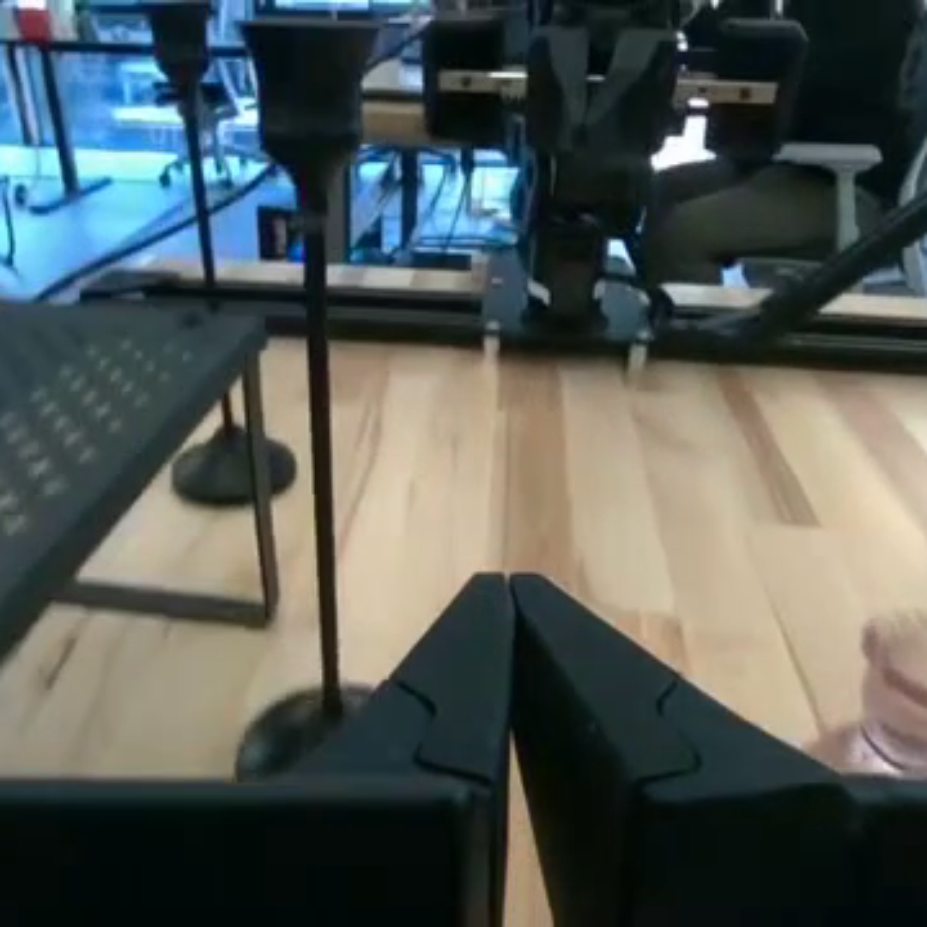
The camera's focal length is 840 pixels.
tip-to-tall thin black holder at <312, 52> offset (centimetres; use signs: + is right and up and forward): (-4.0, +8.2, +12.4)
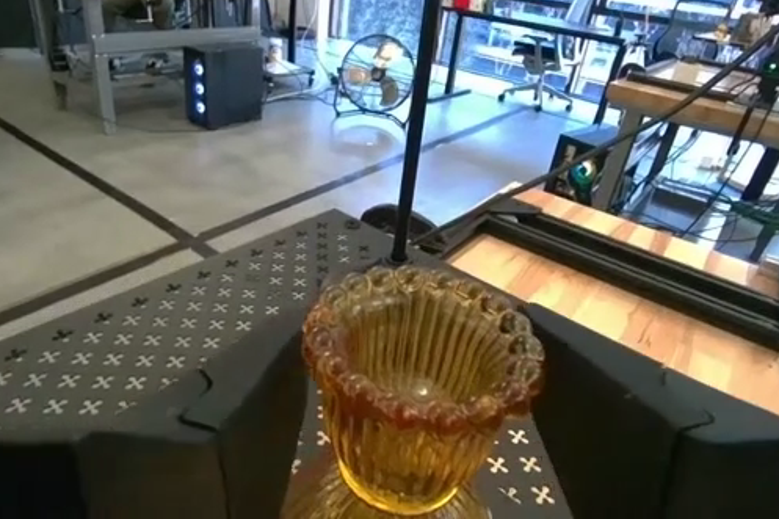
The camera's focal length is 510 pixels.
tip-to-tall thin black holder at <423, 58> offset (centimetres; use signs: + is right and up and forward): (+1.0, +5.5, +10.5)
